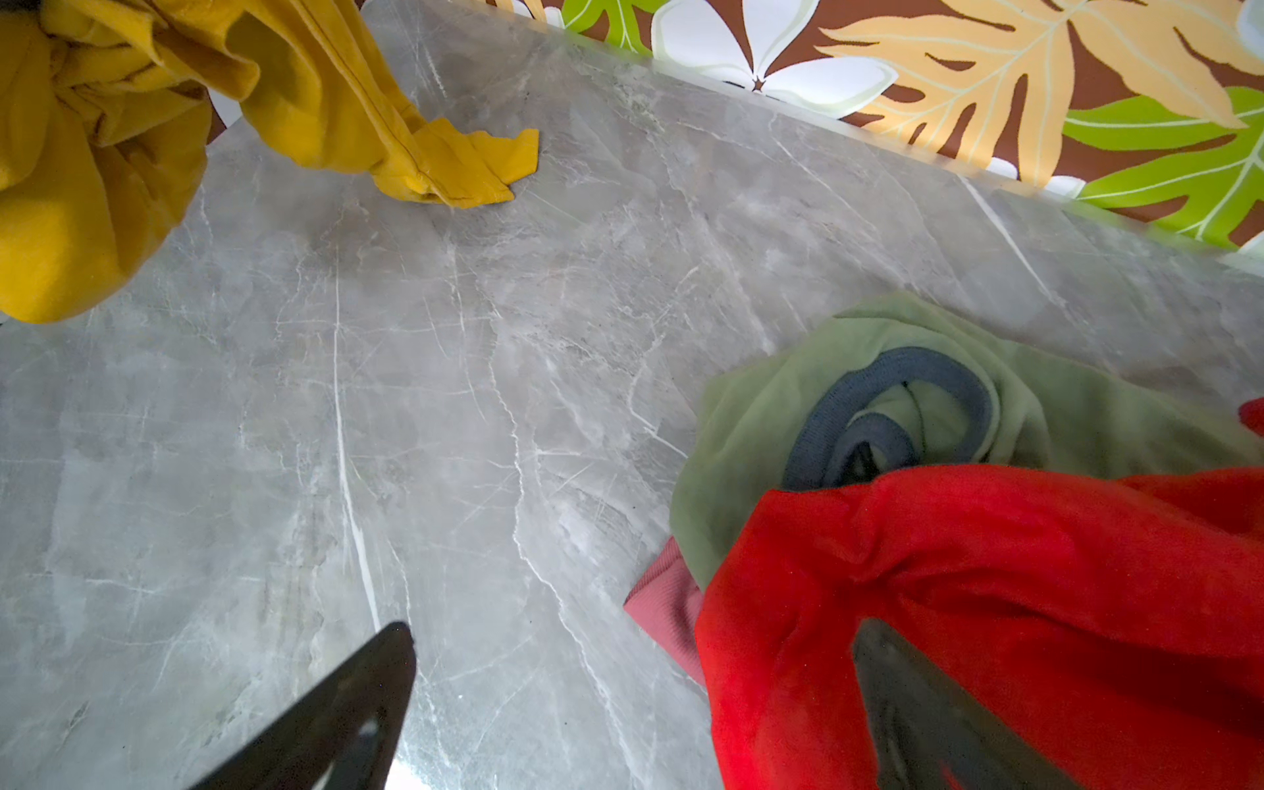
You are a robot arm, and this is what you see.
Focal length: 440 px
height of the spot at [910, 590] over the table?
107 mm
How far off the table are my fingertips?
171 mm
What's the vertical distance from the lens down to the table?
278 mm
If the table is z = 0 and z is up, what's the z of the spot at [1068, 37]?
76 mm
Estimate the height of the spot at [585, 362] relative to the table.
0 mm
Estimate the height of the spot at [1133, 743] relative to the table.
144 mm
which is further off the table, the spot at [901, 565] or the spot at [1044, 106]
the spot at [901, 565]
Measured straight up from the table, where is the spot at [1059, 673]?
133 mm
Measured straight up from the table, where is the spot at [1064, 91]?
47 mm
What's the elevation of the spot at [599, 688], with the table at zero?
0 mm
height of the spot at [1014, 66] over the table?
53 mm
